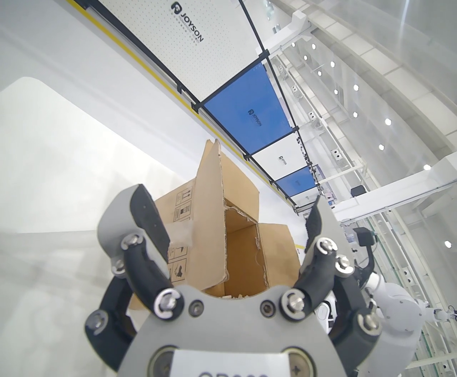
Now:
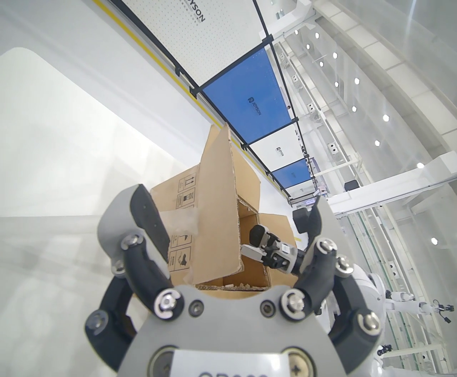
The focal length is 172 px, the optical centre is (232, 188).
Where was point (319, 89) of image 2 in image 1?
[319, 98]
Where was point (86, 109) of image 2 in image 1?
[89, 131]
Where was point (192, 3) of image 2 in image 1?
[191, 24]
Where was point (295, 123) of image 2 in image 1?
[296, 132]
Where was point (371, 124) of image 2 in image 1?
[373, 128]
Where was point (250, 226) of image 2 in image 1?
[250, 236]
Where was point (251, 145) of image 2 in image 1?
[253, 156]
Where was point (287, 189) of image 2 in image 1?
[292, 197]
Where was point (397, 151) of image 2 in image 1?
[402, 154]
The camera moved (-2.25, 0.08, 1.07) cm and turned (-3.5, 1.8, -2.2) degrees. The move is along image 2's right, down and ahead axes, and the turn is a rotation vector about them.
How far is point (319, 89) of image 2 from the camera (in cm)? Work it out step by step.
Same point in image 1: (319, 98)
Lens distortion: small
With the camera's turn undone = (319, 98) rotated by (3.5, -1.8, 2.2) degrees = (319, 89)
Shift in x = 319 - 319 = 0 px, too small to triangulate
Estimated depth ~ 827.3 cm
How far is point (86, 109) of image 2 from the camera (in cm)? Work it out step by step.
Same point in image 1: (89, 131)
Lens distortion: too large to triangulate
Estimated depth ~ 34.3 cm
